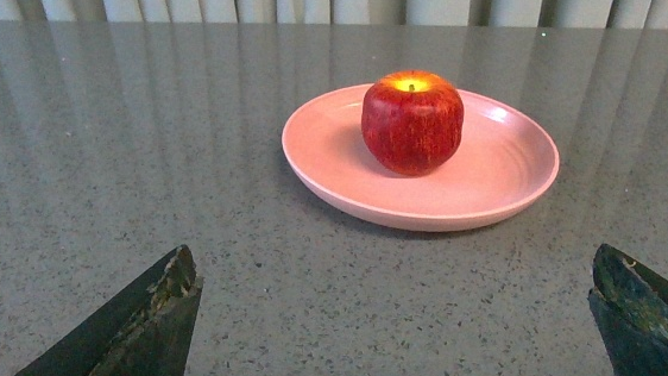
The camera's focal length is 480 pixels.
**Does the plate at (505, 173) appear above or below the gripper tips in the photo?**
above

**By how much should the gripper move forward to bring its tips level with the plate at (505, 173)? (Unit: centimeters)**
21.2 cm

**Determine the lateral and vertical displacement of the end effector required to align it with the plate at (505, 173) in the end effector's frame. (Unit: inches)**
right by 4.3 in and down by 4.5 in

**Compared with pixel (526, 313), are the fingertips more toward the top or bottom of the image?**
top

